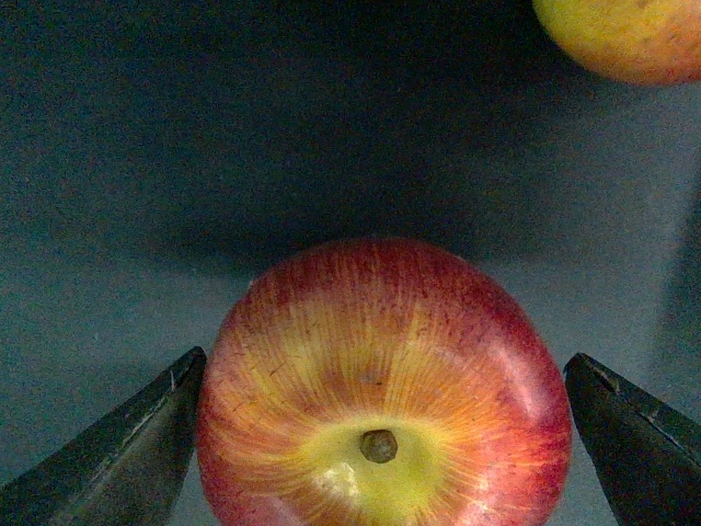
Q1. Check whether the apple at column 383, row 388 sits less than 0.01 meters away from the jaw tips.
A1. nope

